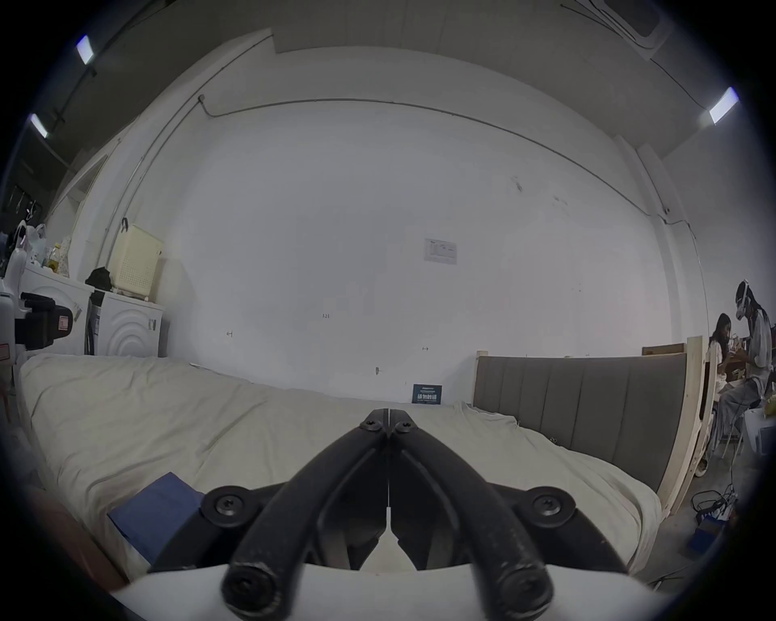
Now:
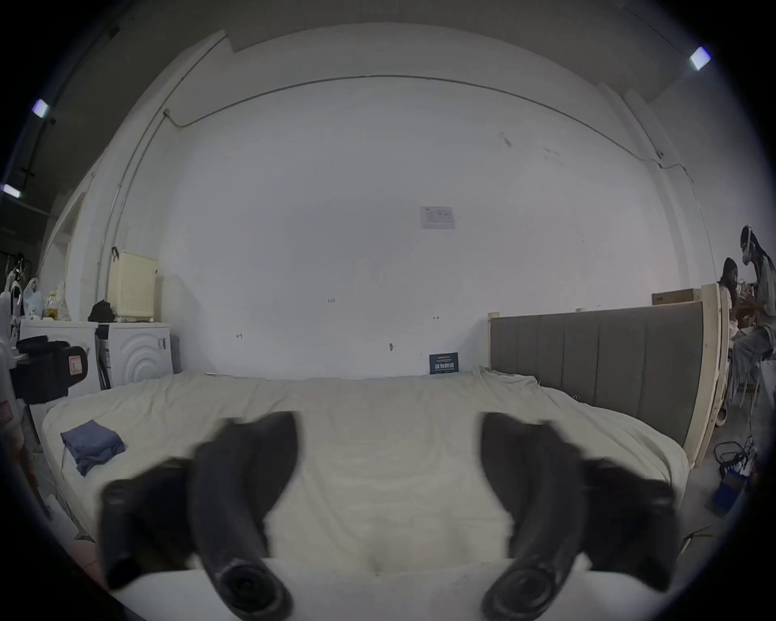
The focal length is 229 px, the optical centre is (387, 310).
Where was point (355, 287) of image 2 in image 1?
[351, 306]
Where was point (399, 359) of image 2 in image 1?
[383, 384]
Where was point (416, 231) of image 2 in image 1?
[418, 262]
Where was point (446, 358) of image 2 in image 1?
[430, 390]
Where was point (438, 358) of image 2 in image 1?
[422, 389]
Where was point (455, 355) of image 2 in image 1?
[439, 388]
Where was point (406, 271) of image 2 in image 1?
[403, 299]
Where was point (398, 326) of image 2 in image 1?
[387, 352]
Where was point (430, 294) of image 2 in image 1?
[423, 324]
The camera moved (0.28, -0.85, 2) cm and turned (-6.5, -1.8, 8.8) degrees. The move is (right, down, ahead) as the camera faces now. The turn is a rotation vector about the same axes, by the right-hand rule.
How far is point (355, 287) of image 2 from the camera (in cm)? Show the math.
In image 1: (351, 306)
Lens distortion: small
Corrected for the turn = (351, 306) rotated by (6.5, 1.8, -8.8) degrees = (356, 285)
Parallax in y = 285 − 287 = -2 px, too small to triangulate
Estimated depth ≈ 133.5 cm
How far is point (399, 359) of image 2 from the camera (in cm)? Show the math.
In image 1: (383, 384)
Lens distortion: small
Corrected for the turn = (383, 384) rotated by (6.5, 1.8, -8.8) degrees = (399, 356)
Parallax in y = 356 − 359 = -3 px, too small to triangulate
Estimated depth ≈ 131.5 cm
